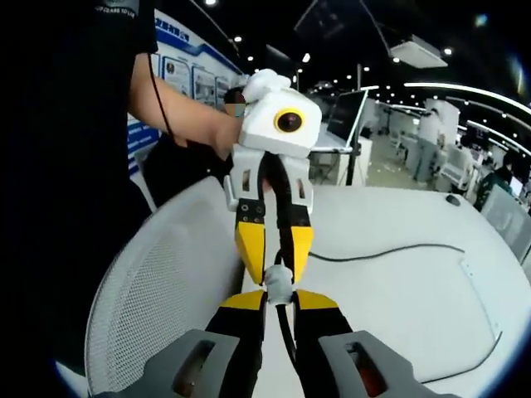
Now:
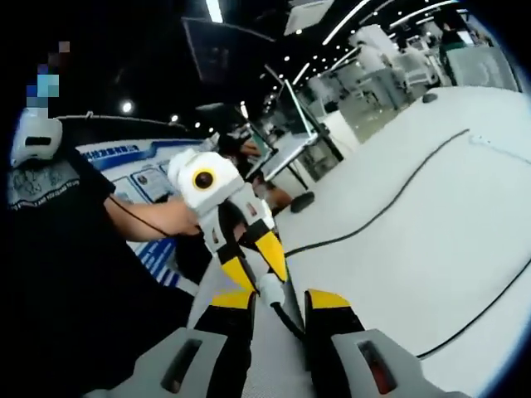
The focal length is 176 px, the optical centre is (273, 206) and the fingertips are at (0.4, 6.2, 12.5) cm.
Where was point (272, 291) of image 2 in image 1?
[285, 287]
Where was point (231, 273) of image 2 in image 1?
[248, 240]
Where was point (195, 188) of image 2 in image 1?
[273, 121]
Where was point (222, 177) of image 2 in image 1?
[303, 135]
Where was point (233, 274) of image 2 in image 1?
[249, 243]
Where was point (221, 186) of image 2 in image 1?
[289, 141]
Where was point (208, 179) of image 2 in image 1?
[294, 125]
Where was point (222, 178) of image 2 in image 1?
[301, 136]
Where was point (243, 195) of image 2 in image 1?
[298, 167]
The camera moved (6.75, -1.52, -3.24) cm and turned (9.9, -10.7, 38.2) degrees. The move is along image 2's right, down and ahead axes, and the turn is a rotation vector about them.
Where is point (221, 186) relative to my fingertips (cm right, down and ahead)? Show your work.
Same point in image 1: (289, 141)
Lens distortion: small
Without the rotation = (289, 141) rotated by (-9.9, 10.7, -38.2) degrees = (286, 165)
Shift in x = 286 − 221 = 65 px
Pixels from centre = 286 − 273 = 13 px
Depth = (focal length × move right − pixels from centre × move ahead) ÷ shift = (176 × 6.75 − 13 × (-3.24)) ÷ 65 = (1188 − (-42.12)) ÷ 65 = 1230.12 ÷ 65 = 18.9 cm
Right of the camera ≈ -5.8 cm
Down from the camera ≈ -2.2 cm
Offset = (right, down, depth) − fingertips = (-5.8, -2.2, 18.9) − (0.4, 6.2, 12.5) = (-6.2, -8.4, 6.4) cm
Would closing now pinch that exact spot? no
